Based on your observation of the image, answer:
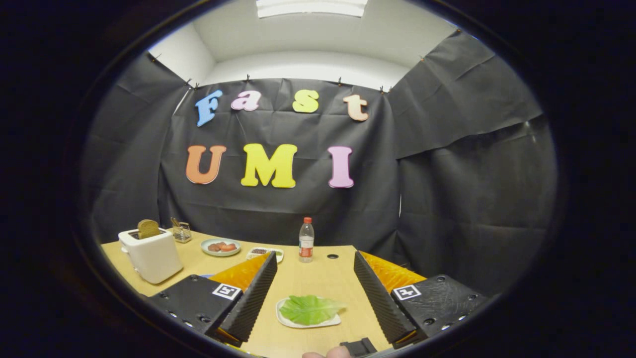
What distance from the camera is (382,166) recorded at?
1.048 m

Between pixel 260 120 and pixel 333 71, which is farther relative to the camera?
pixel 333 71

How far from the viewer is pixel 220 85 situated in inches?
36.59

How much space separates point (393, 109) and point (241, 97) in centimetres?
123.9

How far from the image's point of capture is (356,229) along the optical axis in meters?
1.011

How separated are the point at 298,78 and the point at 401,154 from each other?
109.0 centimetres

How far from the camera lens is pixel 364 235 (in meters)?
1.001

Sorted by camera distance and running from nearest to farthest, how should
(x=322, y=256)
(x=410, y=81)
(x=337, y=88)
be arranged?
(x=322, y=256) < (x=410, y=81) < (x=337, y=88)

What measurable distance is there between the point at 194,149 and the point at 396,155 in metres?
1.490

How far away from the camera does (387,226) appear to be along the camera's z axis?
3.249 ft

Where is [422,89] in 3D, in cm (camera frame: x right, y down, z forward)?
(66.9, -70.7, 72.8)

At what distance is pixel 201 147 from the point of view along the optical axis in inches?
34.76

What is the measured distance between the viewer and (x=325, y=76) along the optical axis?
113.4 cm

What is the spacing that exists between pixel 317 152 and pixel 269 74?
1001 millimetres

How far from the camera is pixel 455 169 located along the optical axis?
1.869ft

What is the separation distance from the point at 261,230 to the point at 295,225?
8.90 inches

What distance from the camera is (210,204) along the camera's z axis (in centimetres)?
85.2

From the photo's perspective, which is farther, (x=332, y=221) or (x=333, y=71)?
(x=333, y=71)

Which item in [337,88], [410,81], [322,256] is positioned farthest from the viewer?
[337,88]

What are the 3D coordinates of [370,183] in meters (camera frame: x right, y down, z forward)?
(0.324, 0.011, 1.048)

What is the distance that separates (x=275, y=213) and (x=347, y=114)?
94.8 centimetres

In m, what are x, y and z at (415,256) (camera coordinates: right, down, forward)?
(0.552, 0.511, 0.729)

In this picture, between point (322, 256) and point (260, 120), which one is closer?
point (322, 256)
